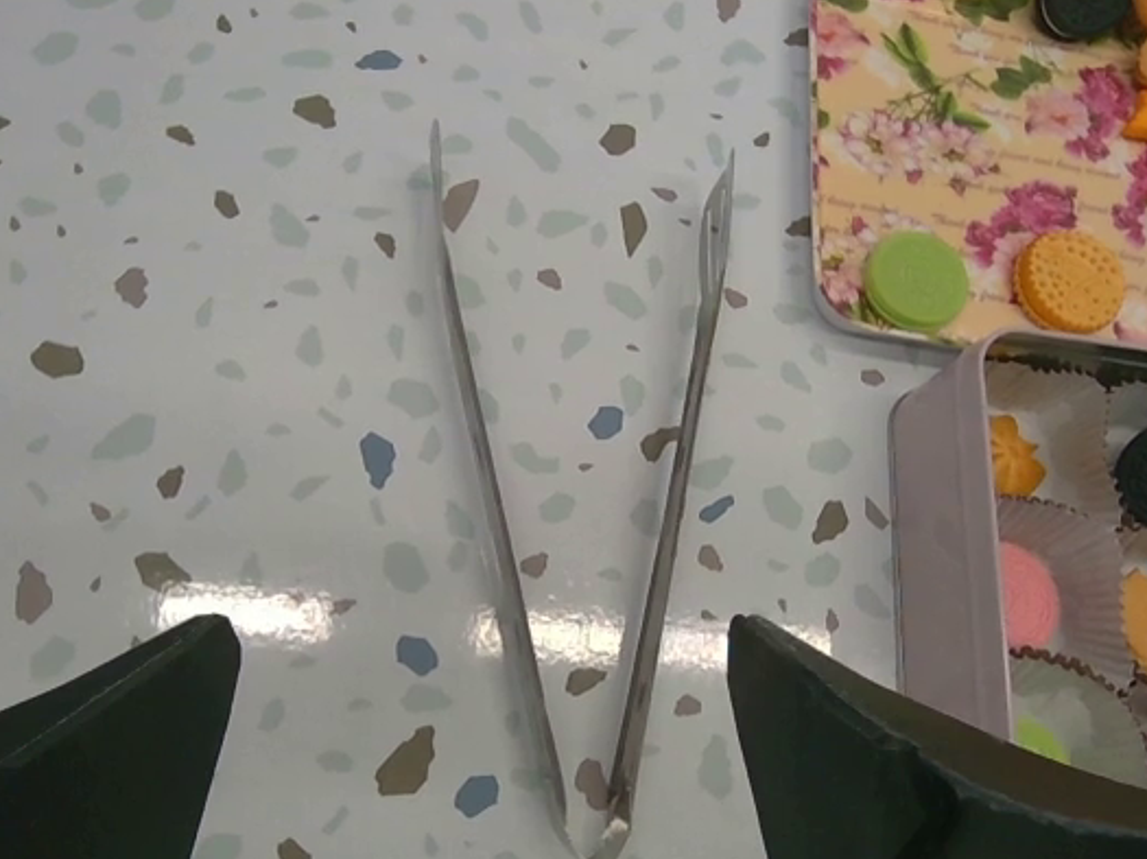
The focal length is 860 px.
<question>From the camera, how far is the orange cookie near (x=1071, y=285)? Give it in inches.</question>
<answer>14.2 inches or so.</answer>
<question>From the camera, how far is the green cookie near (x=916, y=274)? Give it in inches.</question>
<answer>14.1 inches or so.</answer>
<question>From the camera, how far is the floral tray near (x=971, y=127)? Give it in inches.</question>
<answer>15.5 inches or so.</answer>
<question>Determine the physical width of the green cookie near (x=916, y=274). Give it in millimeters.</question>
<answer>The green cookie near (x=916, y=274): about 44 millimeters.</answer>
